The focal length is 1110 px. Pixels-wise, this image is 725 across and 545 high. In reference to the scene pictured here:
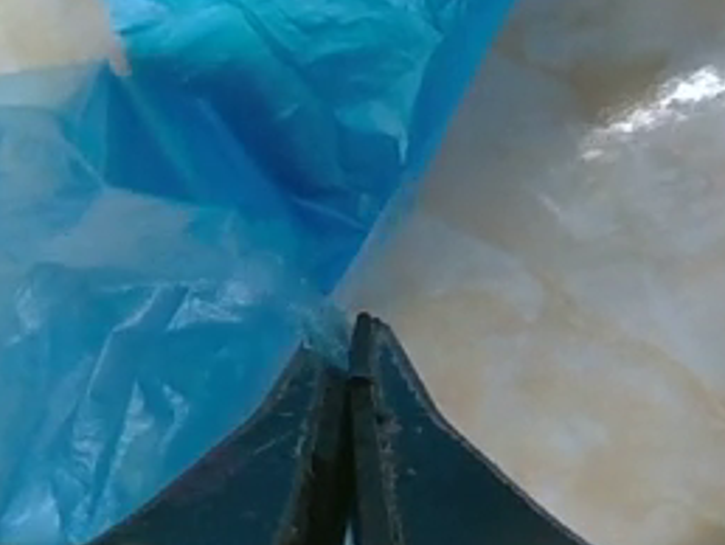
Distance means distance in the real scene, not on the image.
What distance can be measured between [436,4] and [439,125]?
27 mm

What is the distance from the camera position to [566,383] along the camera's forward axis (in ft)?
0.825

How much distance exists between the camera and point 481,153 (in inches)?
9.07

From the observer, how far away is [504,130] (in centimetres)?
22.7

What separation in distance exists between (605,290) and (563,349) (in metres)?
0.018

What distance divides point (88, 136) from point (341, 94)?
0.053 m

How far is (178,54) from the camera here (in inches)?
9.20

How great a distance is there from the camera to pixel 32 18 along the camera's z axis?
0.244m

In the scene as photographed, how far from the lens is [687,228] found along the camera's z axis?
22.6cm

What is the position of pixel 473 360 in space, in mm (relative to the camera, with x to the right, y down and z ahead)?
(26, 20, 255)

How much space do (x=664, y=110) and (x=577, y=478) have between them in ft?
0.307

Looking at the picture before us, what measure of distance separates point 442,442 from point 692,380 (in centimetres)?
15.6

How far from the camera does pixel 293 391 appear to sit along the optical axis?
0.379 feet

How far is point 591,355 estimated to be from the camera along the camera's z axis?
24.6 cm

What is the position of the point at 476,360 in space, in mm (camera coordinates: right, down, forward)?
(26, 20, 255)

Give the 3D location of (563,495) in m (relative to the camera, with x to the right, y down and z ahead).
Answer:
(0.048, 0.053, 0.266)

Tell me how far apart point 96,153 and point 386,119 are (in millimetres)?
60

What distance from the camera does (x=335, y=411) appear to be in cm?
11.1
